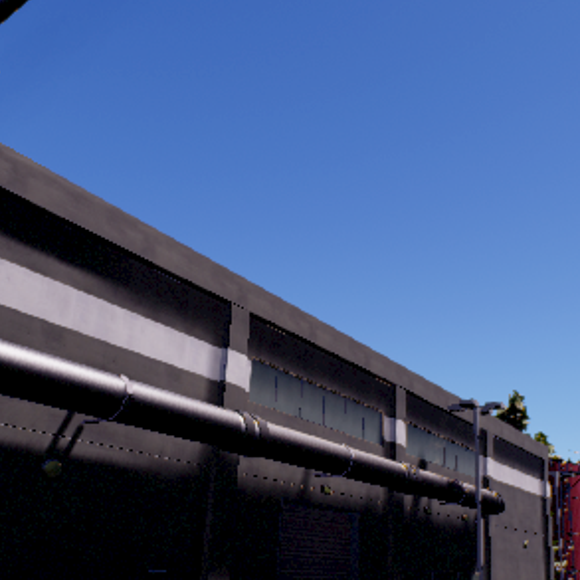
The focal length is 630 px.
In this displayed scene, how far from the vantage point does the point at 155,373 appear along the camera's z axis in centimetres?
1661

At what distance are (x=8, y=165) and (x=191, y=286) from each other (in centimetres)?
624

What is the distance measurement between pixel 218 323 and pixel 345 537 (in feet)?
33.4

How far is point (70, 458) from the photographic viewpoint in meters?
13.9

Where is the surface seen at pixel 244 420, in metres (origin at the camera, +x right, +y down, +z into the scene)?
(-1.31, 3.65, 17.04)

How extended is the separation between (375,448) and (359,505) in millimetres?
2658

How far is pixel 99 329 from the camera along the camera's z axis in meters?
15.4

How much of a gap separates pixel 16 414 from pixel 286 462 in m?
8.72

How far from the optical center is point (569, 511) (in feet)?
184

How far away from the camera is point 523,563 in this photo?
38.1 meters

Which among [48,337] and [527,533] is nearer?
[48,337]

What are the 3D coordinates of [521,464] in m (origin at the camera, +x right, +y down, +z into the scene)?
(14.38, 11.23, 40.83)

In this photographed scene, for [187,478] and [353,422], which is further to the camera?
[353,422]

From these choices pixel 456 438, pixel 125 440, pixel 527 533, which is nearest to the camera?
pixel 125 440

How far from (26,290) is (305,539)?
515 inches

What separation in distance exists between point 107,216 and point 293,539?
40.3 feet

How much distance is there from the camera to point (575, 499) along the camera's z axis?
57.6 m

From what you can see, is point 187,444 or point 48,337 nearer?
point 48,337

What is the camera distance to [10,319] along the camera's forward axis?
13375 mm

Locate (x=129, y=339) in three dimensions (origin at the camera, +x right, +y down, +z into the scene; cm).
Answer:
(-423, 136, 1609)

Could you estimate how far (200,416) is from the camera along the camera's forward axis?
15613 millimetres

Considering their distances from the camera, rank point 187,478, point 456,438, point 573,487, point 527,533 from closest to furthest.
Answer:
point 187,478 → point 456,438 → point 527,533 → point 573,487

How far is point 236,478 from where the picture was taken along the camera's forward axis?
1815 centimetres
